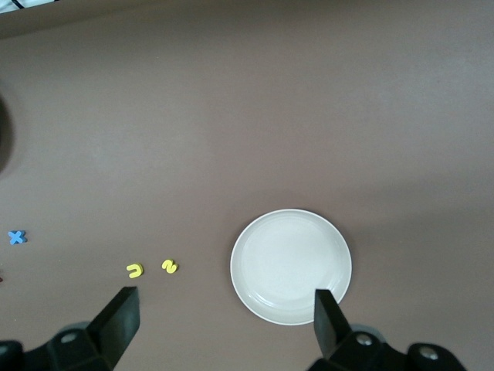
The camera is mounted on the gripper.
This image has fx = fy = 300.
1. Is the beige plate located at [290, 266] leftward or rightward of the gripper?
right
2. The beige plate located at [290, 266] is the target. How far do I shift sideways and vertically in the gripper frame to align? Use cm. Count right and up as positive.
(8.5, -11.5)
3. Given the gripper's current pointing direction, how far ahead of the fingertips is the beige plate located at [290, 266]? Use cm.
33.4
